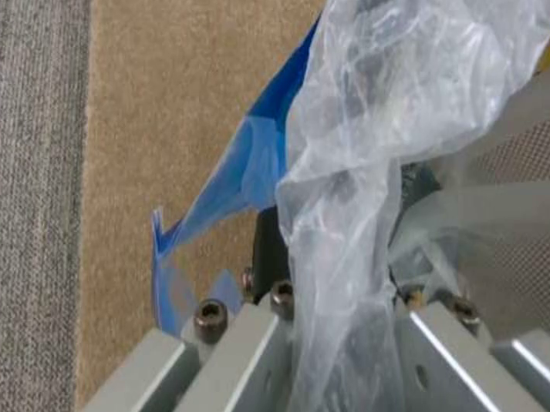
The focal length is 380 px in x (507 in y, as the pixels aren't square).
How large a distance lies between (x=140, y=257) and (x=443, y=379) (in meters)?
0.350

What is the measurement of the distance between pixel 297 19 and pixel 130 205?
0.282 metres

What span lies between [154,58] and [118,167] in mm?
115

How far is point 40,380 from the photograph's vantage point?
34.1 centimetres

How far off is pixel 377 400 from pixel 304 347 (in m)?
0.021

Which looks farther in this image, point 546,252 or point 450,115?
point 546,252

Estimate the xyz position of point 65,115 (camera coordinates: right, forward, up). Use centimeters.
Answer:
(-23.5, 41.8, 7.6)

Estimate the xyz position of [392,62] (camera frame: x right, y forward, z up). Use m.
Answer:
(0.032, 0.102, 0.029)

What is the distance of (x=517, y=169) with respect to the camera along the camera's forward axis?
21.6 cm

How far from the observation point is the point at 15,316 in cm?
35.2

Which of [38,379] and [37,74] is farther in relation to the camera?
[37,74]

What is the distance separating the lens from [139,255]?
38.3 centimetres

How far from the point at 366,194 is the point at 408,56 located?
3.0 cm

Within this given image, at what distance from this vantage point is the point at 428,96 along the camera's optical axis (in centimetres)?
9.9

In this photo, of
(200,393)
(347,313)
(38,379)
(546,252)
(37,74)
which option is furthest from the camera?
(37,74)

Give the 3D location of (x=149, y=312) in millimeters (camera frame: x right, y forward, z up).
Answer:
(-122, 367, -78)

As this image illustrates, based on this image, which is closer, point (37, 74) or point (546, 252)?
point (546, 252)

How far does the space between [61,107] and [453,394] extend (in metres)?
0.456

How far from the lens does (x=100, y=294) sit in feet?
1.201

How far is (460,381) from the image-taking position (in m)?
0.072

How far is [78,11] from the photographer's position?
46.1cm

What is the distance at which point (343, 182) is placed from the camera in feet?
0.336

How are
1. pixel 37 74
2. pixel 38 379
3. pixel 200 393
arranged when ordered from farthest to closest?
pixel 37 74 → pixel 38 379 → pixel 200 393
